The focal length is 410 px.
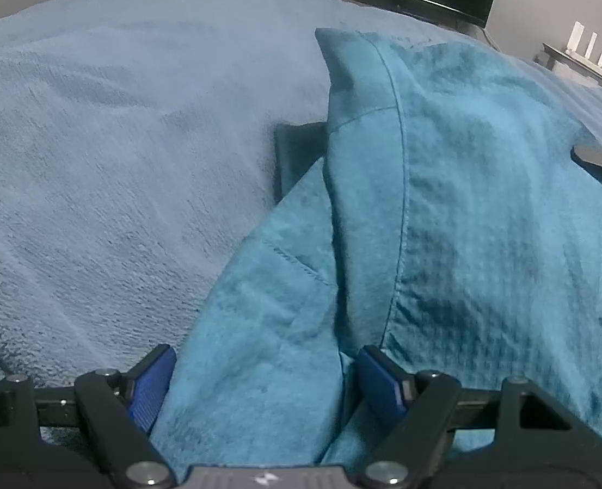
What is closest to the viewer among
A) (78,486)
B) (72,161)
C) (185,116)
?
(78,486)

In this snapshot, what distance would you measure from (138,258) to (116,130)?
0.398 feet

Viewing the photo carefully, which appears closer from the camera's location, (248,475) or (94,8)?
(248,475)

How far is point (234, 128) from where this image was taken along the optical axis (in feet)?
0.989

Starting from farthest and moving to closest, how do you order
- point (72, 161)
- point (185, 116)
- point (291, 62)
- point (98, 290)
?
point (291, 62)
point (185, 116)
point (72, 161)
point (98, 290)

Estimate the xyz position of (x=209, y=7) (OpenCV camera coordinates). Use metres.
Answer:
(-0.142, -0.398, 0.585)

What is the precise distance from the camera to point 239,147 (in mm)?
284

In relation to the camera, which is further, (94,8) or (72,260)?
(94,8)

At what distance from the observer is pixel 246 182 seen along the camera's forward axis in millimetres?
257

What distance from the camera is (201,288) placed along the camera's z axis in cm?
18.8

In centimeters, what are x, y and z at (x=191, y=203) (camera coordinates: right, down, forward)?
(-6.3, -2.4, 22.9)

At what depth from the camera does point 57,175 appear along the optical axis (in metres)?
0.207

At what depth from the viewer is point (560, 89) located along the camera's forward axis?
2.391 ft

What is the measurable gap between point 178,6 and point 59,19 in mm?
198

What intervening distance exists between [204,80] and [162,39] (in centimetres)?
14.2

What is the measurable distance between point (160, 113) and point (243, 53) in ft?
0.611

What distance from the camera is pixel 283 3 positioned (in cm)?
69.7

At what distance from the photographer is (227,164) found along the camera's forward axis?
0.265 meters

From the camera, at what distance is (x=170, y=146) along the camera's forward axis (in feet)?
0.865

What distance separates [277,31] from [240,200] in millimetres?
402

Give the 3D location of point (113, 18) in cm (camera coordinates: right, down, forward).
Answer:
(-26.5, -33.7, 48.3)

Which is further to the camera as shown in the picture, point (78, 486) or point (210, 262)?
point (210, 262)
